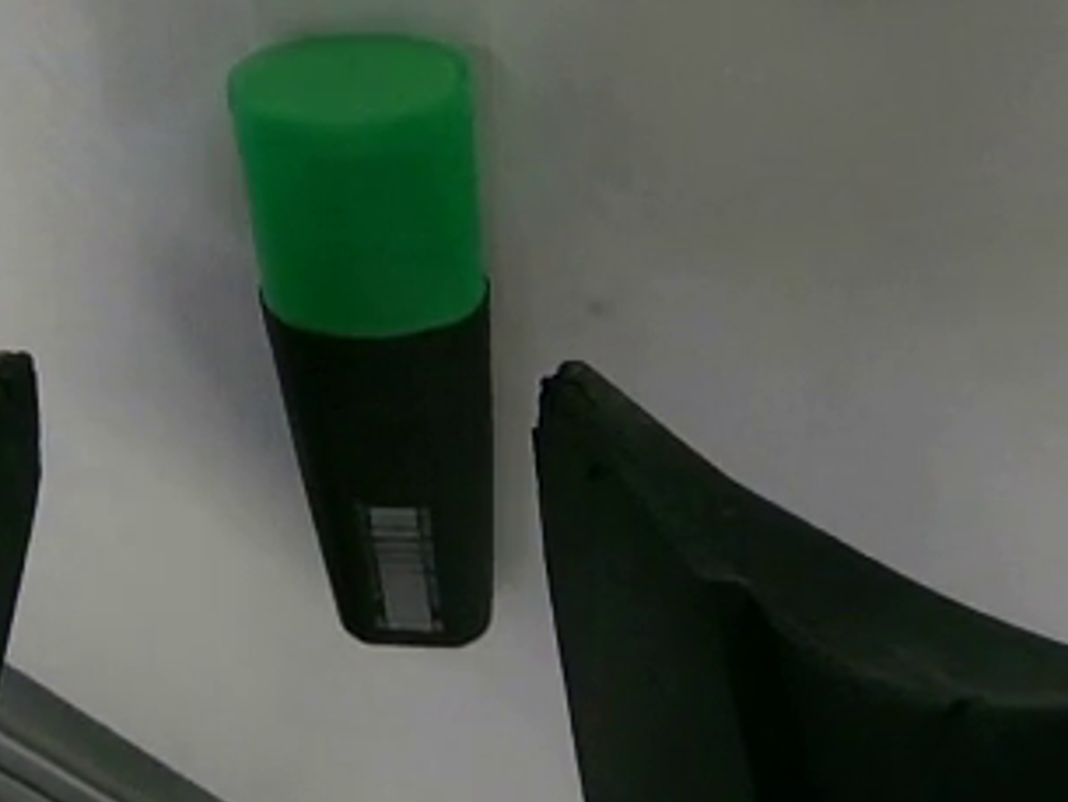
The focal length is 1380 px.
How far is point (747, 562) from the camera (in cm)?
8.9
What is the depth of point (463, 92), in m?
0.146
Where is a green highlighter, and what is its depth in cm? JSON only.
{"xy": [355, 124], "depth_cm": 14.3}
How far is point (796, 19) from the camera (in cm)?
14.4
